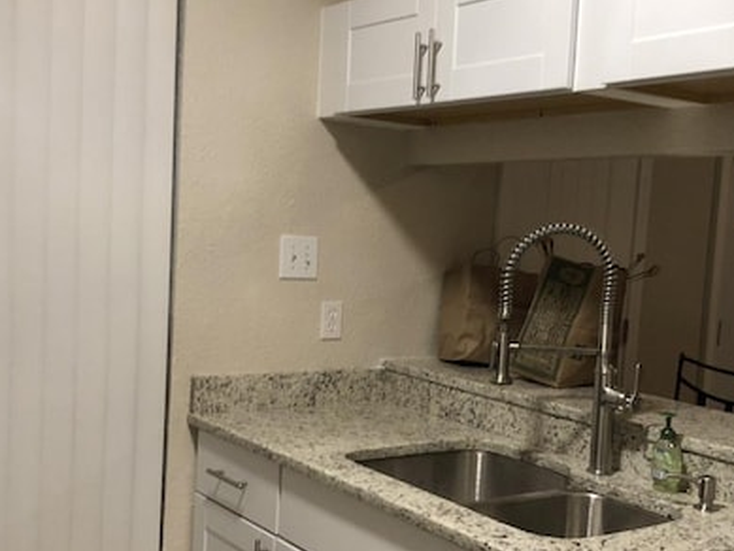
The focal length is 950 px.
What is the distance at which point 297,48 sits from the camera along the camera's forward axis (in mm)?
2604

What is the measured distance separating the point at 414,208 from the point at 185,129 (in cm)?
72

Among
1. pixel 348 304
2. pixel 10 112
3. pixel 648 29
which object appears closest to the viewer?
pixel 648 29

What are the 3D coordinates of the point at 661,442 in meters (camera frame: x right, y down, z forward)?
(0.60, 0.34, 1.88)

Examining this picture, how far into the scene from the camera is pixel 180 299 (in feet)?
8.13

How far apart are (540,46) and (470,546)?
1000 millimetres

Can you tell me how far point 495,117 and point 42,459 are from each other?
140 centimetres

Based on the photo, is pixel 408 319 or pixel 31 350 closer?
pixel 31 350

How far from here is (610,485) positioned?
1917mm

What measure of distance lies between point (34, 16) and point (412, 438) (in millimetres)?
1304

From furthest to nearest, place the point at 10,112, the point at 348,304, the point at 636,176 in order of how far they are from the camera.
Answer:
1. the point at 636,176
2. the point at 348,304
3. the point at 10,112

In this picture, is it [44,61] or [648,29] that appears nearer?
[648,29]

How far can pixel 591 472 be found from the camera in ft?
6.53

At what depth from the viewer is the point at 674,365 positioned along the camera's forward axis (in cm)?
372

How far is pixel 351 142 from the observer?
2.71 meters

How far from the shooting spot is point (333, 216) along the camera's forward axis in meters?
2.69

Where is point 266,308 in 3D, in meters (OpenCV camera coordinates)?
(-0.27, 0.09, 2.61)

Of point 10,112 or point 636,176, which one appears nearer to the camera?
point 10,112

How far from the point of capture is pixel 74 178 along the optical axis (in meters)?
2.31

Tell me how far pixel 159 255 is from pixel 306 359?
0.51m

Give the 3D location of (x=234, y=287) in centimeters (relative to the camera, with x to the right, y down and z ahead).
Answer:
(-35, 3, 256)

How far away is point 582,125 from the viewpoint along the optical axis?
225 centimetres

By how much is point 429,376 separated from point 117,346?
0.83 meters
